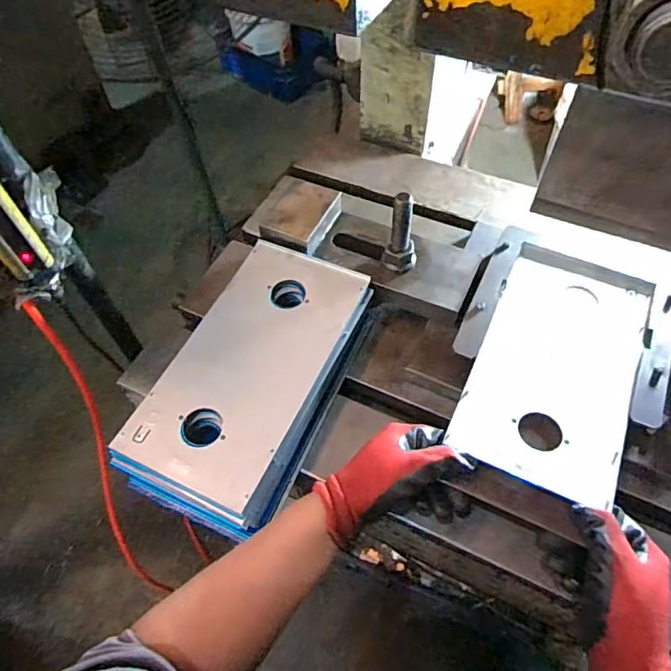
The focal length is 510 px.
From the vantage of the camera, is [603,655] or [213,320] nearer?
[603,655]

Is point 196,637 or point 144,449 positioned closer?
point 196,637

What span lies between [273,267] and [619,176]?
0.349 metres

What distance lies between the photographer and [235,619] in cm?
39.3

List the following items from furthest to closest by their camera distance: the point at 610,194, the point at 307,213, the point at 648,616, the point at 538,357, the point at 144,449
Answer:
the point at 307,213 → the point at 538,357 → the point at 144,449 → the point at 610,194 → the point at 648,616

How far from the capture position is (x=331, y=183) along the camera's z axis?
798 millimetres

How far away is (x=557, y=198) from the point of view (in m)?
0.433

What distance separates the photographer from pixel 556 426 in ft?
1.553

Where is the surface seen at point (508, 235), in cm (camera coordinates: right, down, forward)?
(20.8, -12.1, 61.3)

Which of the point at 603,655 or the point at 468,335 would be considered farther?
the point at 468,335

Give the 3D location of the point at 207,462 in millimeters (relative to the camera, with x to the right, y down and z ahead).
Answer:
(-117, 116, 466)

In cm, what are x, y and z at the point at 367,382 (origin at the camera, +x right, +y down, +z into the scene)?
(3.5, 5.2, 56.9)

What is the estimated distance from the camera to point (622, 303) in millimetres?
551

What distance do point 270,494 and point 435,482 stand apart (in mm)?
156

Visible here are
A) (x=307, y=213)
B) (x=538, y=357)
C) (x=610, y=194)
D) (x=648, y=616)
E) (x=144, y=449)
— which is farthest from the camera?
(x=307, y=213)

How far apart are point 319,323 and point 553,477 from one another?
10.46 inches

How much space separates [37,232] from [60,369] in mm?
247

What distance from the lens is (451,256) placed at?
60.1 cm

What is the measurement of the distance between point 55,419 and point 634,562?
683 millimetres

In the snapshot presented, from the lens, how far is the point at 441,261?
59.9cm

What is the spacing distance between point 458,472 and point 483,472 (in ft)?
0.076

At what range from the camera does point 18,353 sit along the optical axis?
0.567 meters

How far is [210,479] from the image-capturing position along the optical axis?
45.6 centimetres
